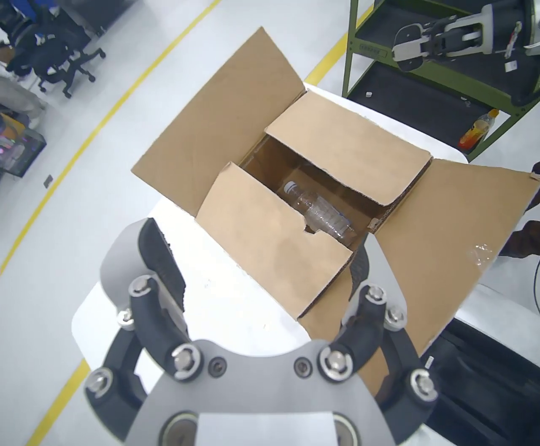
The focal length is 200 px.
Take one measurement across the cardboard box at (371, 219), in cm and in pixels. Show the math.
Real size ≈ 41.6 cm
Opposite edges: (196, 95), (470, 290)
Apparent size = √((470 − 196)² + (290 − 95)²) = 336 px
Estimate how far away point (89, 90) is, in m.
1.907
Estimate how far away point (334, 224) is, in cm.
39.7
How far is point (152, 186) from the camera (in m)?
0.316
